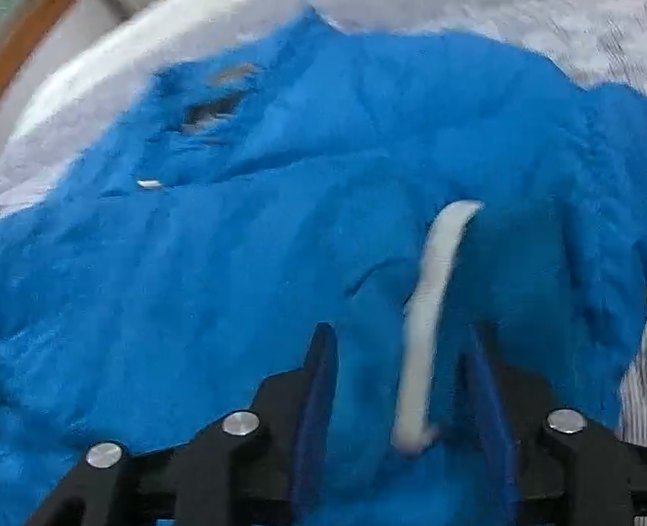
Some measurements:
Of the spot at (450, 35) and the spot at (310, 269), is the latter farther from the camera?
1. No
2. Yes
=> 1. No
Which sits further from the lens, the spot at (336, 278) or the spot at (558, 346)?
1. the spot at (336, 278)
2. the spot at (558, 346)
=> 1. the spot at (336, 278)
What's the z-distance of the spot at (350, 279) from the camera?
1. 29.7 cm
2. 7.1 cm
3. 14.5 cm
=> 3. 14.5 cm
